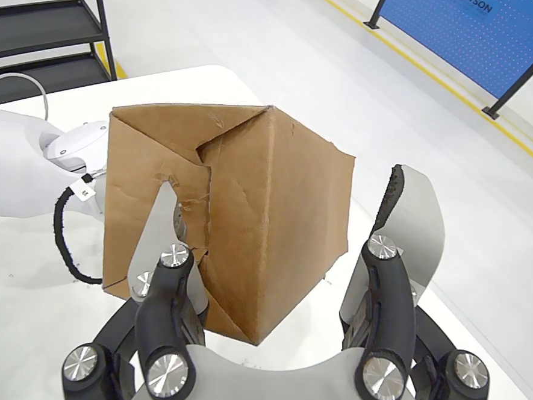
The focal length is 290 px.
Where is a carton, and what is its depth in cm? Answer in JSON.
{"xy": [263, 190], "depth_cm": 11.0}
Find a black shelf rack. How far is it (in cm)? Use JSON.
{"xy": [22, 29], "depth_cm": 107.0}
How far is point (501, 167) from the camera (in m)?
1.847
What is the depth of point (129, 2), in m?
1.931
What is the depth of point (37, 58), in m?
1.287
